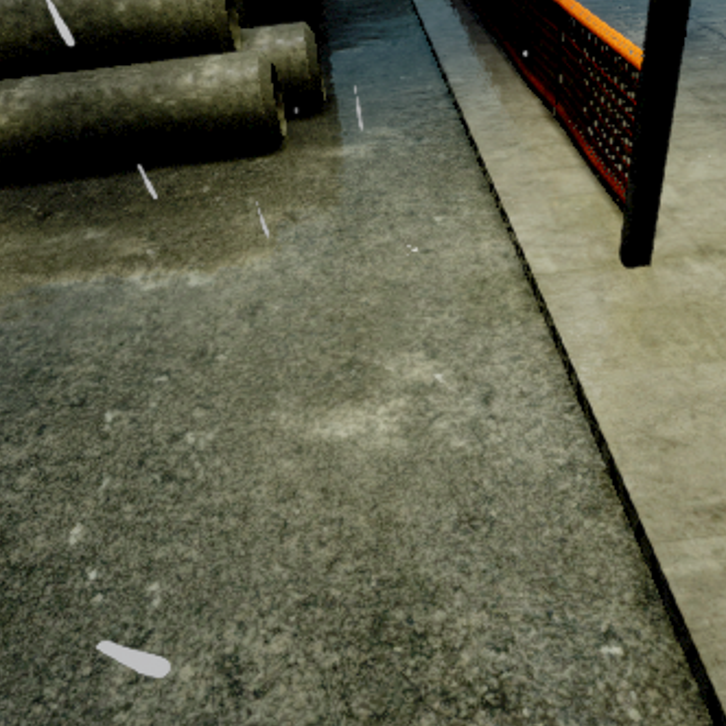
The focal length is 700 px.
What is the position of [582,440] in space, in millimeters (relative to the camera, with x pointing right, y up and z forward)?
(1227, -444, 3781)

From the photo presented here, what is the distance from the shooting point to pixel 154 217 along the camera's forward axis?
7097 mm

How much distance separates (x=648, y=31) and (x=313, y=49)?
5.47 meters

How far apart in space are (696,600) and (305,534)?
72.2 inches

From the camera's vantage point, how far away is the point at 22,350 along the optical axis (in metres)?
5.33

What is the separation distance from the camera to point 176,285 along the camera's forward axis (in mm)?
5884

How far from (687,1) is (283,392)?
3237 mm

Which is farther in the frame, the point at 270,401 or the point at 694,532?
the point at 270,401

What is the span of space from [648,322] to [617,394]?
30.8 inches

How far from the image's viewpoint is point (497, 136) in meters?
7.40

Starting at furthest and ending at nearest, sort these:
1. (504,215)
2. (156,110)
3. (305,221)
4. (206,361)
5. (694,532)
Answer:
(156,110) > (305,221) > (504,215) > (206,361) > (694,532)

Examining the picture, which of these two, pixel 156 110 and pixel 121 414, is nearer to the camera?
pixel 121 414

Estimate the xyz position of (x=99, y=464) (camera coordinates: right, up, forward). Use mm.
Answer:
(-1523, -616, 4149)

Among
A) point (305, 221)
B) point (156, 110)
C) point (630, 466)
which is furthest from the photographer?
point (156, 110)

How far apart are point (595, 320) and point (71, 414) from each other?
3423 mm

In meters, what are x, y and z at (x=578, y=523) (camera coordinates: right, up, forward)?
(1.06, -0.80, 3.31)

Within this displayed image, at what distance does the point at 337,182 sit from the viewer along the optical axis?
7.28 metres

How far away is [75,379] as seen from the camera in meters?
4.93

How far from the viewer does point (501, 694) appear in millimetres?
2656

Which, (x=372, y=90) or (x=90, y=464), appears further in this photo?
(x=372, y=90)

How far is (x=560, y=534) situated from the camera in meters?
3.27

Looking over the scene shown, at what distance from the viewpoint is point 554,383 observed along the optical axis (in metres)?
4.22

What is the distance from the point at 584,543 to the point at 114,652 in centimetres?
274
